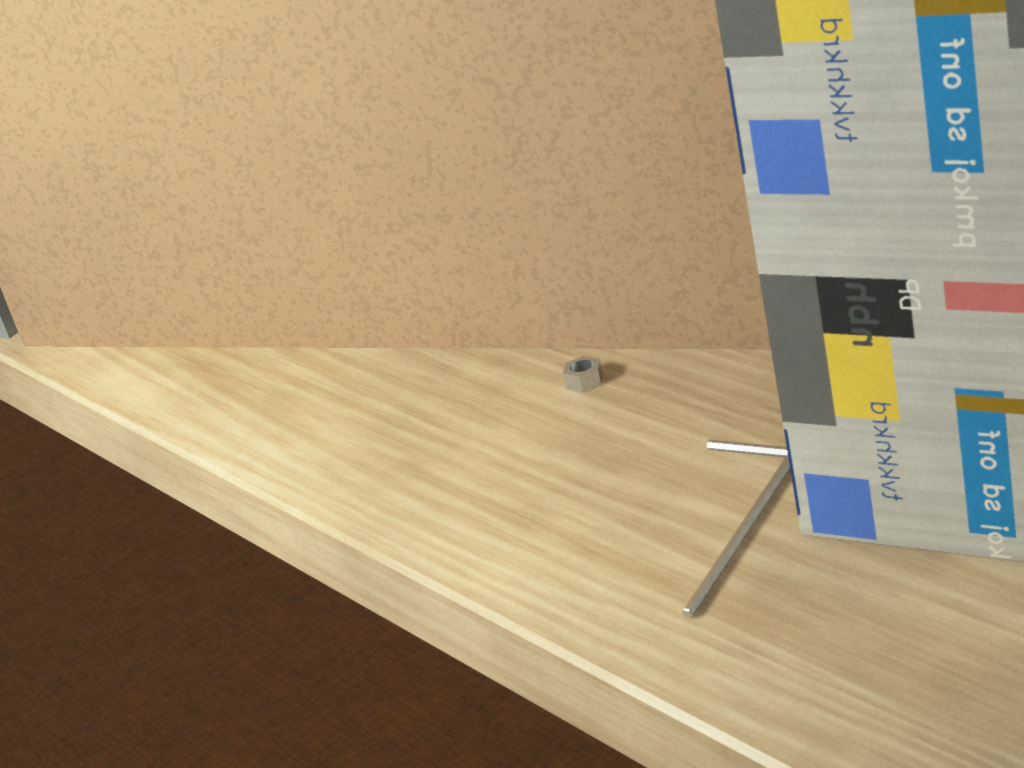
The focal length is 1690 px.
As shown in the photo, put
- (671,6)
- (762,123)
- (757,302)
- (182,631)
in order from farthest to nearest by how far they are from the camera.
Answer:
(182,631) → (757,302) → (671,6) → (762,123)

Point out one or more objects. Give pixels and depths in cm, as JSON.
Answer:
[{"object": "nut", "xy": [583, 374], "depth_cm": 59.9}]

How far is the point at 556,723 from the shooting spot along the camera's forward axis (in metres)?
1.818

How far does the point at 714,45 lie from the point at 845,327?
136 mm

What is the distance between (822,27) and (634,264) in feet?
0.655

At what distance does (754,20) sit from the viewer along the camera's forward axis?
0.419 meters

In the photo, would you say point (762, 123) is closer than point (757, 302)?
Yes

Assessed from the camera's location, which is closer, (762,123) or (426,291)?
(762,123)

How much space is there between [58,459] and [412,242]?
209.1 centimetres

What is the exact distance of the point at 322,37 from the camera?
1.980 ft

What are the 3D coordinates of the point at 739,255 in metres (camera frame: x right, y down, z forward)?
(0.079, -0.044, 0.585)

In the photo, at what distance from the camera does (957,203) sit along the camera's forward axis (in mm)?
418

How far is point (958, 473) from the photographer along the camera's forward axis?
46.0 centimetres

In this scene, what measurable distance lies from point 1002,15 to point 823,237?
77mm

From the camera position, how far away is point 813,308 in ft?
1.491

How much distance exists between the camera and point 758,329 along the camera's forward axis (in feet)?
1.961

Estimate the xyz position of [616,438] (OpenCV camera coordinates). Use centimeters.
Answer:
(3.5, 1.8, 56.9)

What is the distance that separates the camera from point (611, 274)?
609mm
